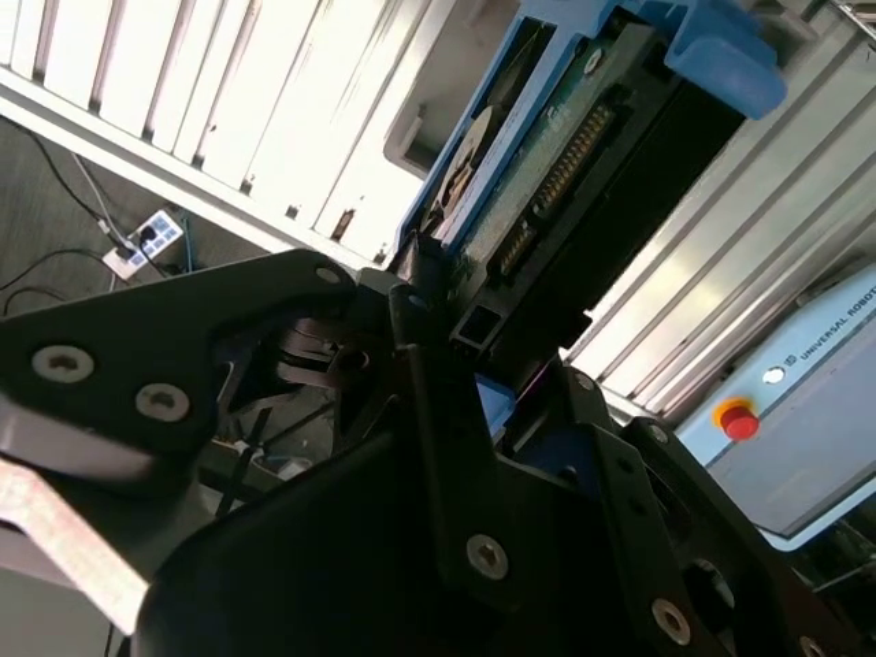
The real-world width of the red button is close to 30 mm.
